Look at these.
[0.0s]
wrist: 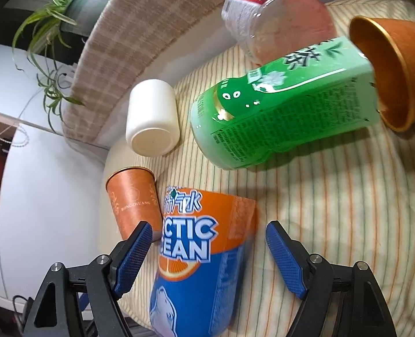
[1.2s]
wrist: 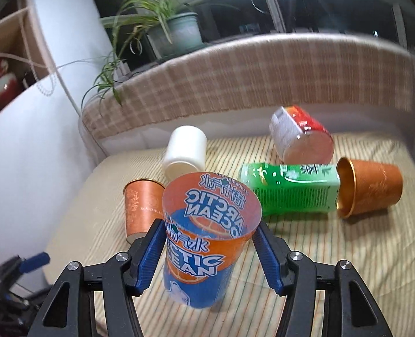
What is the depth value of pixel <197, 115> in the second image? 384 mm
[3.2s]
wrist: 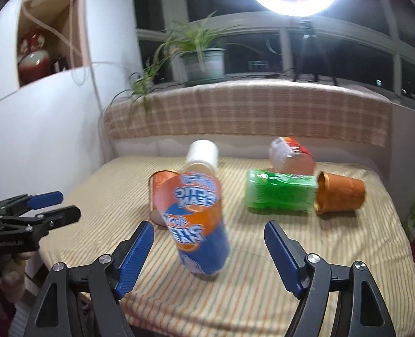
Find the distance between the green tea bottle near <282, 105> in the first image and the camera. 79 mm
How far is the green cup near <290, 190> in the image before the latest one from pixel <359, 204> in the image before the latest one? 82 mm
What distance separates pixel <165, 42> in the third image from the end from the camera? 223 mm
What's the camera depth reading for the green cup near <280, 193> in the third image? 255 mm
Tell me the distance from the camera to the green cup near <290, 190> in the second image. 170 mm
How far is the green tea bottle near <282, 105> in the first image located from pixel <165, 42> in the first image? 243 mm
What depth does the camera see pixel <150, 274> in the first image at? 207 mm
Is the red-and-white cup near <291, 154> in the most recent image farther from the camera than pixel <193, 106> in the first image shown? yes
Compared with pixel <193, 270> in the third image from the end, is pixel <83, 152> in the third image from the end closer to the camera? no
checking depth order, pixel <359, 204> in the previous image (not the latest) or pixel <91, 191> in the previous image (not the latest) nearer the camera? pixel <359, 204> in the previous image (not the latest)
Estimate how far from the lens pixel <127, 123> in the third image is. 564 mm
